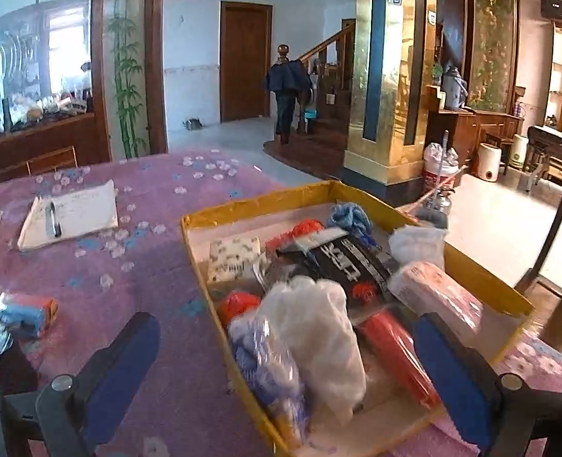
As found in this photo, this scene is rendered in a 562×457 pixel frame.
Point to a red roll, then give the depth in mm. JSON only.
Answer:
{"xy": [395, 357], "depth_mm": 190}

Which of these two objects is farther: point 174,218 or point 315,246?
point 174,218

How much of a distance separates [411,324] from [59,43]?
4.910 feet

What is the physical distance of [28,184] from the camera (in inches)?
20.58

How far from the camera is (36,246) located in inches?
13.91

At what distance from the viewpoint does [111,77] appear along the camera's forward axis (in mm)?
1091

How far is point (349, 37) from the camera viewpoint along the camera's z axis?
3213 millimetres

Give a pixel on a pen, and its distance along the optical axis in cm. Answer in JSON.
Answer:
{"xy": [53, 221], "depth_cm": 40.8}

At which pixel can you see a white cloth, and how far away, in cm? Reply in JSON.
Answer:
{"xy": [317, 334], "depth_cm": 19.2}

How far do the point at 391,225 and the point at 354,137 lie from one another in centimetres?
202.5

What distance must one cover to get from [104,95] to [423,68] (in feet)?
6.500

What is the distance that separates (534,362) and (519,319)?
0.150 ft

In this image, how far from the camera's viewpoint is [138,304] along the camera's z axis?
0.284 meters

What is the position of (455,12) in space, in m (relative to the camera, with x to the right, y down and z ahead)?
(1.654, -2.047, 2.108)

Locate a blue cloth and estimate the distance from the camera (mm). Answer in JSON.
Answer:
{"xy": [350, 216], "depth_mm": 352}

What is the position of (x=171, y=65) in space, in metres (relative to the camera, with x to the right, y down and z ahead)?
(-1.589, -2.347, 3.916)

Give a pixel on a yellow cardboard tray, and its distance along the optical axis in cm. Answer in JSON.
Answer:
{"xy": [509, 296], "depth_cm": 22.6}

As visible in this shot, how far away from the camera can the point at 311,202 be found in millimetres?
434

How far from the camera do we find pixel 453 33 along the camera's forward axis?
2233mm

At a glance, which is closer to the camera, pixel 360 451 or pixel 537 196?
pixel 360 451

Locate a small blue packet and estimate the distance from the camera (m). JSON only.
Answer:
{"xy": [24, 314], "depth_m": 0.223}

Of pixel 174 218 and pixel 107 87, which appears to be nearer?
pixel 174 218

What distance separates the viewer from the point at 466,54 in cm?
229.5
